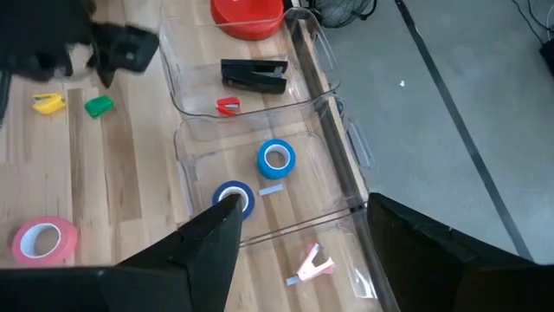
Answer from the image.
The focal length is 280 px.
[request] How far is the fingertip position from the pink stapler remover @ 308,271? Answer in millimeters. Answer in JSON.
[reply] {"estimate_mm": 345}
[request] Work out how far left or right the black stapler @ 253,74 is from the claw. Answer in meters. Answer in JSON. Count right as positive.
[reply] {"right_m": -0.06}
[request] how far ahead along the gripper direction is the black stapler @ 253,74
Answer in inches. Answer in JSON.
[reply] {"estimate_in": 16}
